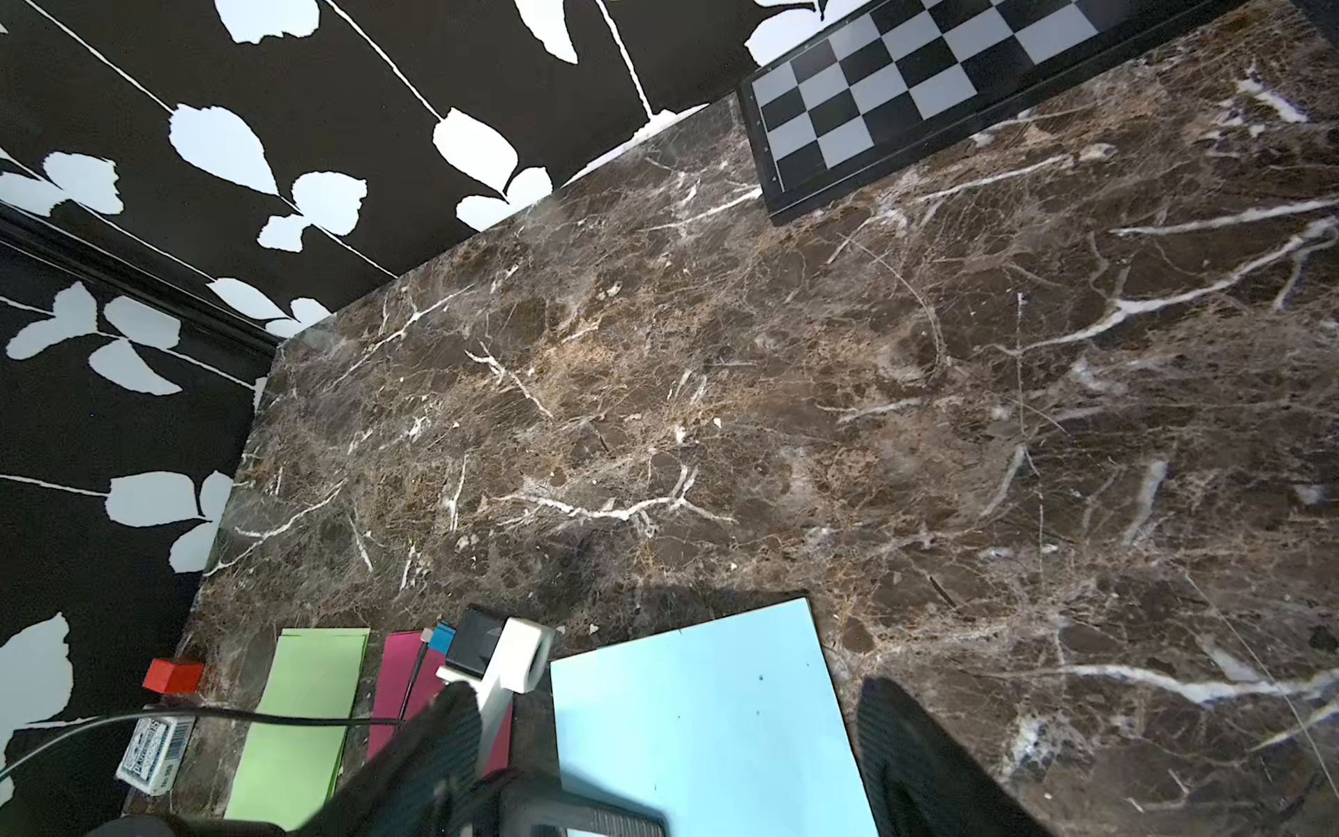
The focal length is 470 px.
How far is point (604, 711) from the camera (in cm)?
30.9
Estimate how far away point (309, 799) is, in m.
0.398
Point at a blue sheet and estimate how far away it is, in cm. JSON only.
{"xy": [699, 716], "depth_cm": 28.2}
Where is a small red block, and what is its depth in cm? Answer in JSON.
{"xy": [174, 678], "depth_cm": 52.5}
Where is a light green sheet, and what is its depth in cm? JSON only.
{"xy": [290, 757], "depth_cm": 42.6}
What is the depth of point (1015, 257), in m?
0.287
